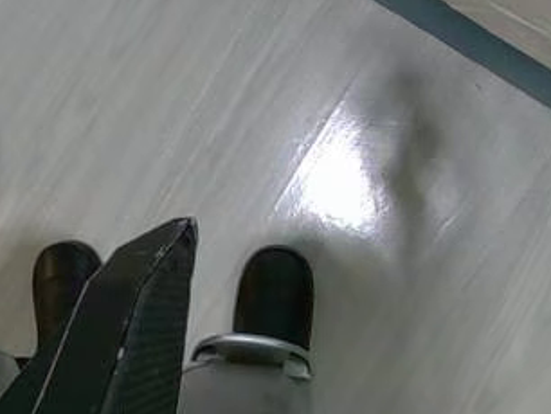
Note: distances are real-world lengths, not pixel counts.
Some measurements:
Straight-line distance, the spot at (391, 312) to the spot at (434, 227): 8.6 centimetres.
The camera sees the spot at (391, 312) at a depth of 65.9 centimetres.
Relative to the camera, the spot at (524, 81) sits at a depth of 62.2 centimetres.
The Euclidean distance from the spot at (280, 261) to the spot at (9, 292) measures 24.9 centimetres.
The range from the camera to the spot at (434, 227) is 64.8 centimetres.
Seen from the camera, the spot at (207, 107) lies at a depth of 65.9 centimetres.
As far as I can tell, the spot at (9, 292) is 68.9 centimetres from the camera.
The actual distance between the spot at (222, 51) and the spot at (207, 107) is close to 5.2 centimetres.
